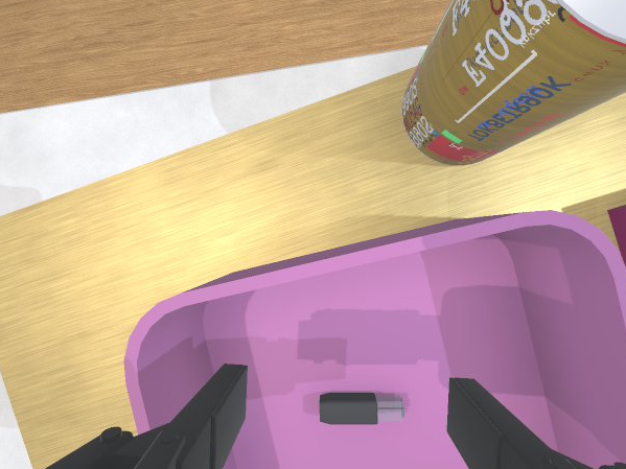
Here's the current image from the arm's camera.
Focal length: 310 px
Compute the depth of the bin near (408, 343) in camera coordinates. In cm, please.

approximately 18.1 cm

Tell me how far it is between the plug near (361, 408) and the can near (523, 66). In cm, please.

approximately 17.1 cm

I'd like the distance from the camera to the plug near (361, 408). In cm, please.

approximately 17.1 cm

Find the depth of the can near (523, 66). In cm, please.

approximately 8.5 cm

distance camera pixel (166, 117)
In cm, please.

approximately 19.4 cm

